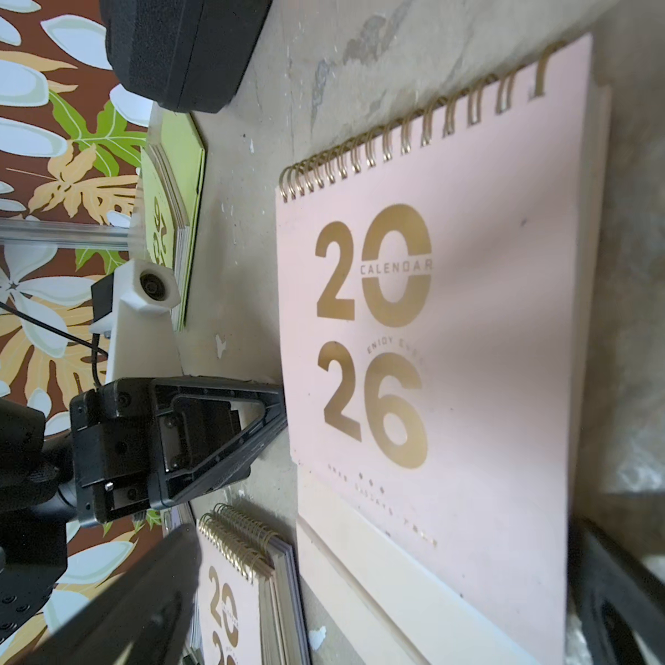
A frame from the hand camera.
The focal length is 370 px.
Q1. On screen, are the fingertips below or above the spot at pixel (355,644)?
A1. The fingertips appear above the spot at pixel (355,644) in the image.

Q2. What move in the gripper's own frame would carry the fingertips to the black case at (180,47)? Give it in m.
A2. The gripper should go 0.113 metres to the left, 0.127 metres up and 0.184 metres forward.

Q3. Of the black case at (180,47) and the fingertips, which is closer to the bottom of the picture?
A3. The fingertips are nearer the bottom of the picture than the black case at (180,47).

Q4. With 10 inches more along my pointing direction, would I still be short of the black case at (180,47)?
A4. no

